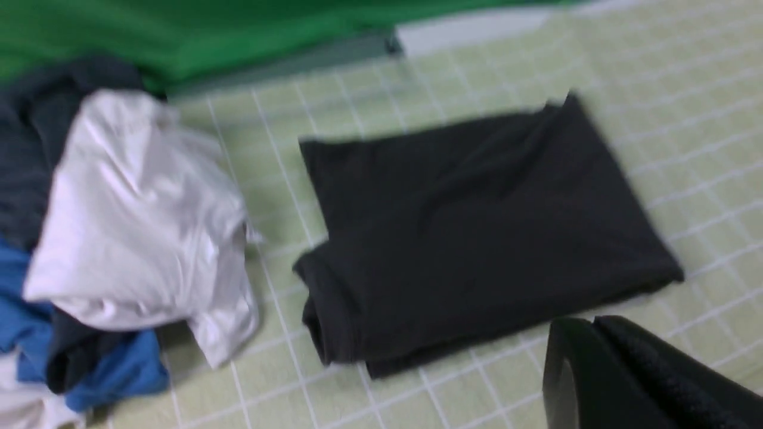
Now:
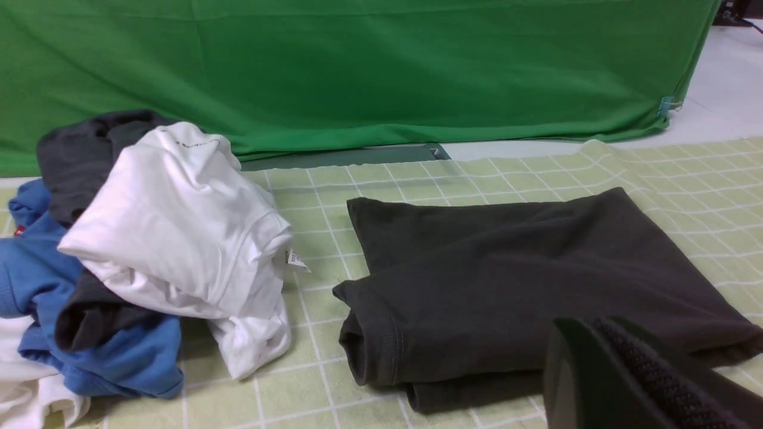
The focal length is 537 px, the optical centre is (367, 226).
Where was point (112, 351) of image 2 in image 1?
[101, 375]
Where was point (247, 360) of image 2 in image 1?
[222, 352]
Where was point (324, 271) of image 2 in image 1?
[283, 230]
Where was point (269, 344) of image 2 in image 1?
[239, 330]
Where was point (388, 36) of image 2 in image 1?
out of view
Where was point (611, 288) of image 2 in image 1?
[551, 234]
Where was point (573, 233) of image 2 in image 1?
[522, 170]
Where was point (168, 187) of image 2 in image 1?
[113, 208]
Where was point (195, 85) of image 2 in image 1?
[110, 9]
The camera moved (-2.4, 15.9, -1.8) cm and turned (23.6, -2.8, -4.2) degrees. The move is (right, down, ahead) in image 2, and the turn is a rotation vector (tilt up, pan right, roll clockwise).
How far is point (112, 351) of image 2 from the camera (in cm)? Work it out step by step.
Same point in image 1: (101, 375)
Lens distortion: small
Corrected for the turn = (101, 375) rotated by (-23.6, 2.8, 4.2) degrees = (56, 627)
Shift in y = 627 − 351 = 276 px
Pixels from centre = 627 − 226 = 401 px
Depth = (focal length × move down − pixels from centre × move ahead) ÷ shift = (537 × 15.9 − 401 × (-1.8)) ÷ 276 = (8538.3 − (-721.8)) ÷ 276 = 9260.1 ÷ 276 = 33.6 cm
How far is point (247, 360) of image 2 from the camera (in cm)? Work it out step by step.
Same point in image 1: (222, 352)
Lens distortion: small
Corrected for the turn = (222, 352) rotated by (-23.6, 2.8, 4.2) degrees = (203, 610)
Shift in y = 610 − 360 = 250 px
Pixels from centre = 610 − 226 = 384 px
Depth = (focal length × move down − pixels from centre × move ahead) ÷ shift = (537 × 15.9 − 384 × (-1.8)) ÷ 250 = (8538.3 − (-691.2)) ÷ 250 = 9229.5 ÷ 250 = 36.9 cm
